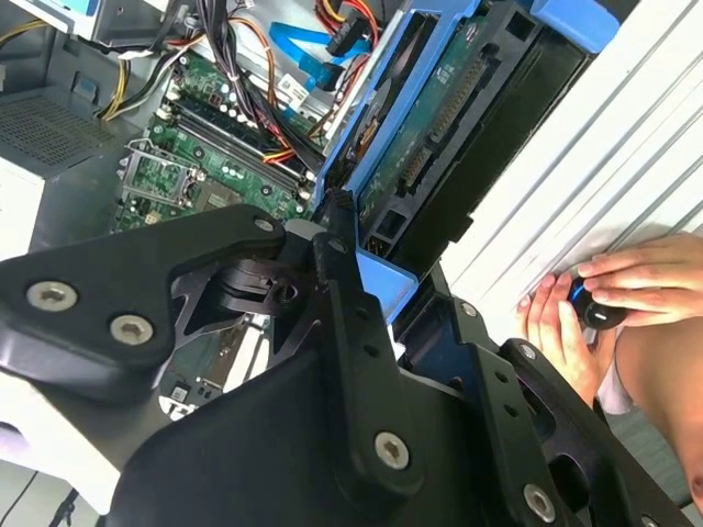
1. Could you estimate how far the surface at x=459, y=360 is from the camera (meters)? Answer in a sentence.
It's 0.103 m away.
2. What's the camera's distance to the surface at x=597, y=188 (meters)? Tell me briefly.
Around 0.446 m.
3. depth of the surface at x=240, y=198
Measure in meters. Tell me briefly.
Somewhere near 0.452 m.
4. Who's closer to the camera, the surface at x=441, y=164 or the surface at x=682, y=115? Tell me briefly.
the surface at x=441, y=164
